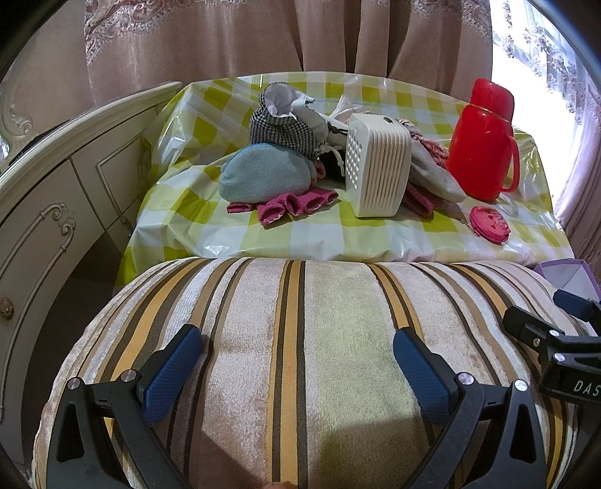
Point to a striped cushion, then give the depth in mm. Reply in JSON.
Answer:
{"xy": [301, 339], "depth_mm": 114}

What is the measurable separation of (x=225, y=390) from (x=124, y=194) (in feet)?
1.331

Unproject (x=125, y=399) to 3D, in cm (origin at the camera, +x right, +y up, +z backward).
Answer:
(-5.7, -4.6, -5.0)

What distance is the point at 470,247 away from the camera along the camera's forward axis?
241 millimetres

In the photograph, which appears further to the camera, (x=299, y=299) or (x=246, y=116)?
(x=246, y=116)

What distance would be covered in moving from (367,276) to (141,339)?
15.5 cm

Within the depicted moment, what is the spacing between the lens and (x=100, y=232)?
283 mm

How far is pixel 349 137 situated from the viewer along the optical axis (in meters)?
0.254

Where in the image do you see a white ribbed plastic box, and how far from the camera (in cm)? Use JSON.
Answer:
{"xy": [376, 165], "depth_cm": 21.9}

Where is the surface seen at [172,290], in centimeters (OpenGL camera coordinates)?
(-8.8, -2.2, -14.8)

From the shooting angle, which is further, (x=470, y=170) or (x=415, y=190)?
(x=470, y=170)

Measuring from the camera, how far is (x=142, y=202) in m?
0.284

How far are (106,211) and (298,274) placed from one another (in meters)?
0.356

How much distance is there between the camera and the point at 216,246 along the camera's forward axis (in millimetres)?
254

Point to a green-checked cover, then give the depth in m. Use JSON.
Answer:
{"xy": [338, 237], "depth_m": 0.255}

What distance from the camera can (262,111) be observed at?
22.0 centimetres

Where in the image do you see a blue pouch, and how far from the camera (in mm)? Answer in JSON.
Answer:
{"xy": [263, 177], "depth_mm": 272}

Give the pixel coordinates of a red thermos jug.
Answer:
[481, 143]

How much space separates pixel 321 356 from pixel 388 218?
0.729 ft

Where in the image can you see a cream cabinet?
[55, 189]

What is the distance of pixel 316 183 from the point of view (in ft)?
1.095

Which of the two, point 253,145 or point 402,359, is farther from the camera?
point 253,145

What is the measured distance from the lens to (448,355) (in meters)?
0.098
